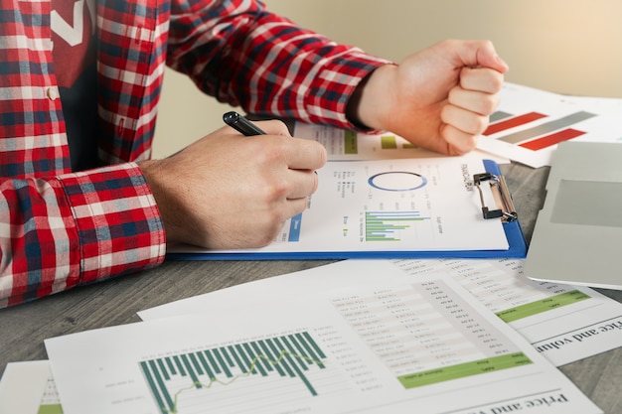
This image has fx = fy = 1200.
**Give me the direct distance from the blue clipboard located at 336,255 to the clipboard clip located at 498,198. [cm] Just the number.**
15.4

**What's the depth to the white paper located at 389,209? [cm] Just the number.**
90.9

**distance camera the clipboard clip located at 498,198
[cm] Just the number.**
92.2

